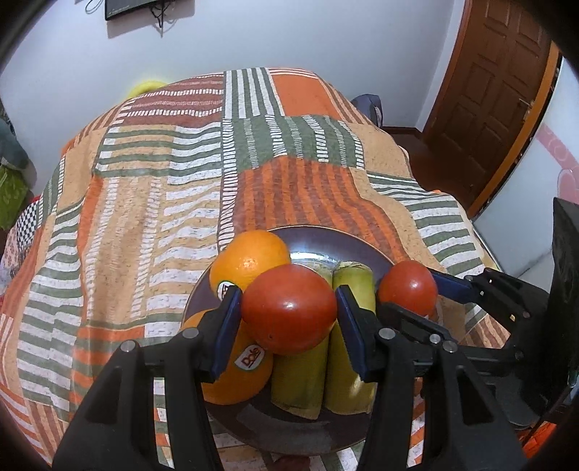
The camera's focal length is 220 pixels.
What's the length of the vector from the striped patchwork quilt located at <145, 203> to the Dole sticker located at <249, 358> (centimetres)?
21.8 cm.
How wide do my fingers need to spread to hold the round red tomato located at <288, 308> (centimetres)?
4.6 cm.
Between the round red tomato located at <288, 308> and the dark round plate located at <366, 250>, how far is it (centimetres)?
11.7 cm.
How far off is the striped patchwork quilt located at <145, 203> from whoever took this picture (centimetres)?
22.6 cm.
